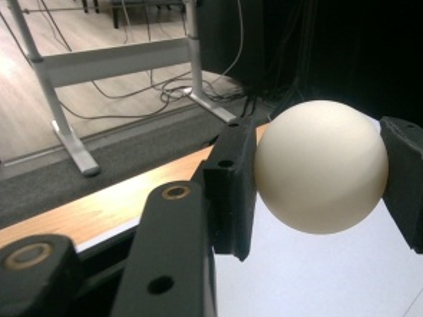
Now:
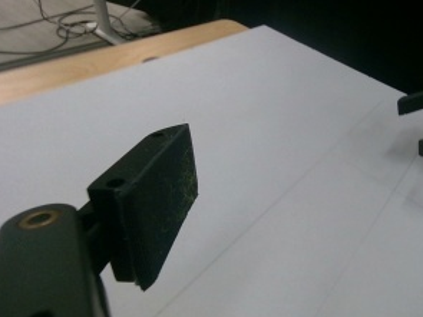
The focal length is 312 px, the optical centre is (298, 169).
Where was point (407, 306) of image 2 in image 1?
out of view
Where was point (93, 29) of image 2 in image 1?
[189, 93]
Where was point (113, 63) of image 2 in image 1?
hidden
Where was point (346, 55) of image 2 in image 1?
out of view
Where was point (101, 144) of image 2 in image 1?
hidden
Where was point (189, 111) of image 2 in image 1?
hidden
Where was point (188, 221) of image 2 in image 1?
out of view
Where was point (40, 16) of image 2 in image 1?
[150, 84]
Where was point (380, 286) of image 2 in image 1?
out of view
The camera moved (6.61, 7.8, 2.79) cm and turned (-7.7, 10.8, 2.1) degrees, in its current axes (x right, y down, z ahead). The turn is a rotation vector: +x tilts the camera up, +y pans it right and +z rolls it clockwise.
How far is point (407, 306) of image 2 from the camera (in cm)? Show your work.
Match in image 1: out of view, so can't triangulate
Depth ≈ 26.7 cm
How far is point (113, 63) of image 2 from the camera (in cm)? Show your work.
Match in image 1: hidden, so can't triangulate
Depth ≈ 47.5 cm
